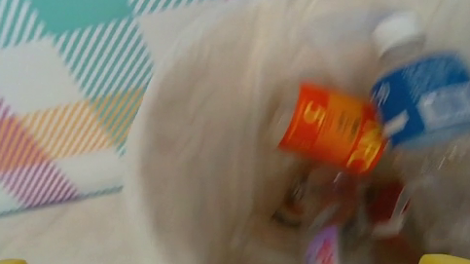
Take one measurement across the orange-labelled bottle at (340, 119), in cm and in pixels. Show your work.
Real span ≈ 5.8 cm
Edge pixels: (325, 164), (349, 95)
Apparent span = √((349 - 325)² + (164 - 95)²) = 73 px
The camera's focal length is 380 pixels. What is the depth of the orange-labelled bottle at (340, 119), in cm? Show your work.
Depth = focal length · real span / apparent span = 380 · 5.8 / 73 = 30.2 cm
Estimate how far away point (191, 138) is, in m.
0.27
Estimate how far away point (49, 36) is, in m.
0.37
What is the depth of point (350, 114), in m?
0.29
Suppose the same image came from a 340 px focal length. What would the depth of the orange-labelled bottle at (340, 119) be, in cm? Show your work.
Depth = focal length · real span / apparent span = 340 · 5.8 / 73 = 27.0 cm
